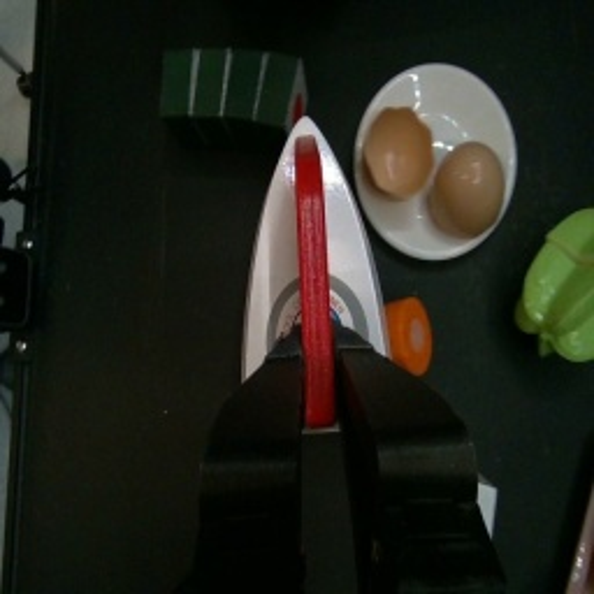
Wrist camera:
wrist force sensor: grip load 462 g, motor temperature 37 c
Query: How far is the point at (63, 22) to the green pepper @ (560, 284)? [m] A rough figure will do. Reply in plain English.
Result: It's about 0.40 meters.
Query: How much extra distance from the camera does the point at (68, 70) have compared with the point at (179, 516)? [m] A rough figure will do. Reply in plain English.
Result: My estimate is 0.06 meters.
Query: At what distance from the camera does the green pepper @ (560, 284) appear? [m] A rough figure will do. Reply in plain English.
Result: It's about 0.19 meters away.
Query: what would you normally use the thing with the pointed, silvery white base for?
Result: it's normally used to press wrinkles out of clothes.
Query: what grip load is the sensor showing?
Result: 462 g
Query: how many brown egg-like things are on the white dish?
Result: there are two of them.
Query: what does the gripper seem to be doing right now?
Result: it looks like it's grabbing an iron by its red handle.
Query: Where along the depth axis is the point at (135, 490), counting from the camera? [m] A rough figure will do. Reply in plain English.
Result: Maybe 0.25 meters.
